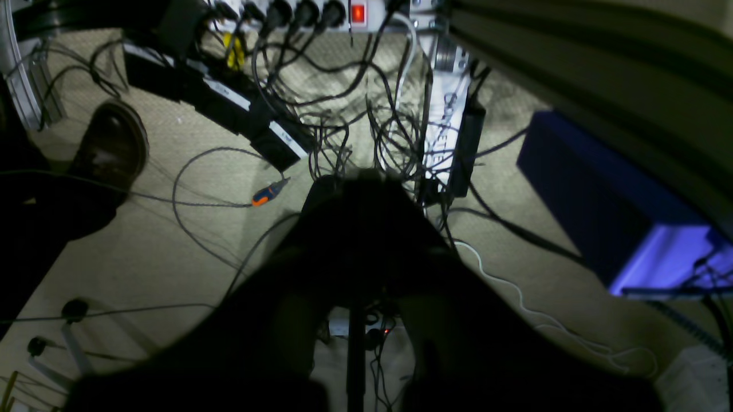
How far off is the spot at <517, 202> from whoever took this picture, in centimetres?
65.0
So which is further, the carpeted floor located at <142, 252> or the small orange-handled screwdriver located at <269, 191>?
carpeted floor
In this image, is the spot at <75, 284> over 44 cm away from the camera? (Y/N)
Y
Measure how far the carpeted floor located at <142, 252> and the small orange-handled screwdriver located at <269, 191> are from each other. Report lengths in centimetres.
38.0
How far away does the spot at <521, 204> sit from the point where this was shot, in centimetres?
65.1
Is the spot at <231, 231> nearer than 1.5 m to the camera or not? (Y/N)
Y
